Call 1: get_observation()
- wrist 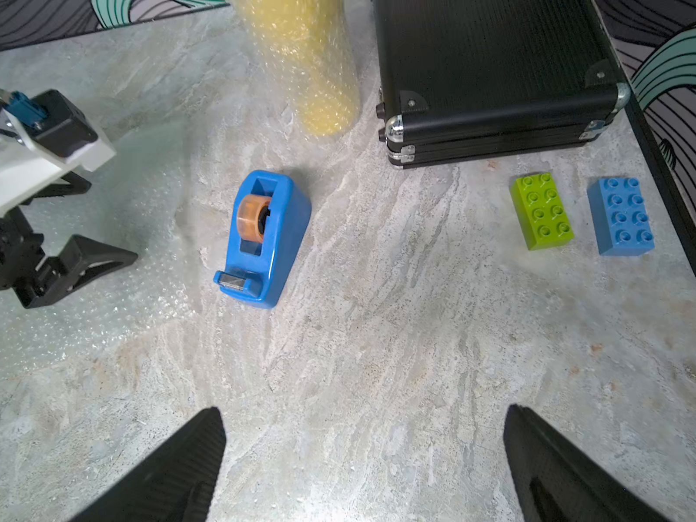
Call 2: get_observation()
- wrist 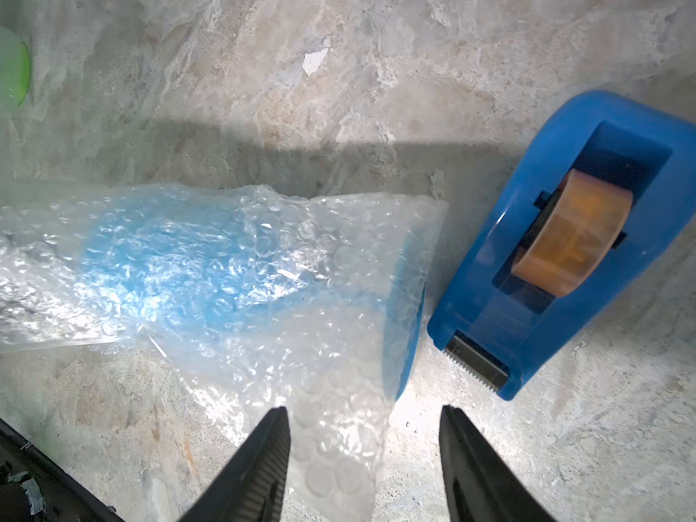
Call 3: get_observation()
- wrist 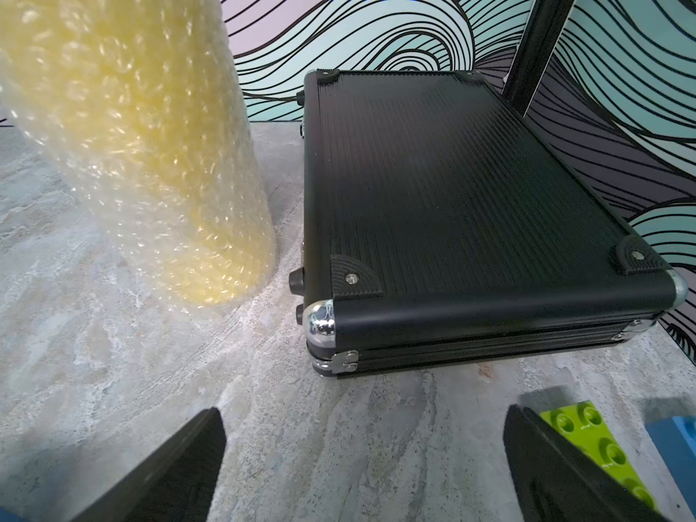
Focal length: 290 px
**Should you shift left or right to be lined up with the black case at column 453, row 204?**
right

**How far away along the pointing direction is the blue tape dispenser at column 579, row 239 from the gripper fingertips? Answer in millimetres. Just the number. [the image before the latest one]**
29

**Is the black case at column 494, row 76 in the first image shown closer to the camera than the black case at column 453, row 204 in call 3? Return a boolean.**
False

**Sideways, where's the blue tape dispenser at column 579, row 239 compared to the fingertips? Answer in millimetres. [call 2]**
74 right

